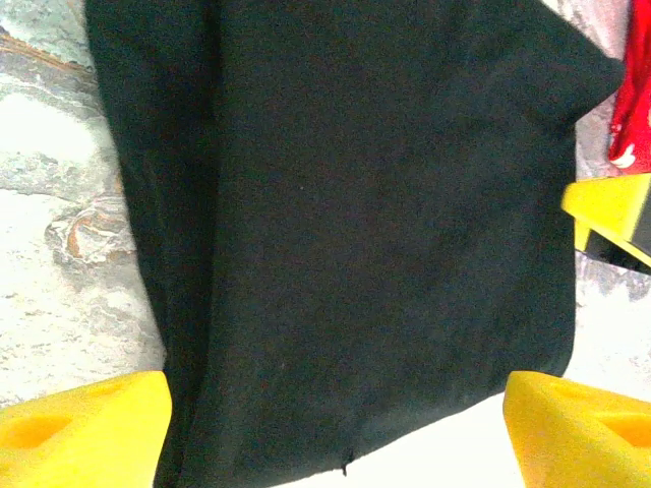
Using depth, how far is the surface at [4, 248] from the surface at [551, 418]? A rough figure will do. Tell me briefly. Answer: Somewhere around 16 cm.
Using depth, how far is the surface at [565, 395] from the surface at [248, 279]? A rough figure will do. Tell me briefly. Answer: Somewhere around 12 cm.
Using depth, how far is the surface at [263, 218] from the surface at [285, 228]? A rough figure will do. Tell me briefly. Answer: Somewhere around 1 cm.
Quick one: depth of the surface at [248, 279]? A rough figure will do. Tell me briefly. Answer: Somewhere near 16 cm.
Tell which is farther away: the surface at [551, 418] or the surface at [4, 248]. Tell me briefly. Answer: The more distant is the surface at [4, 248].
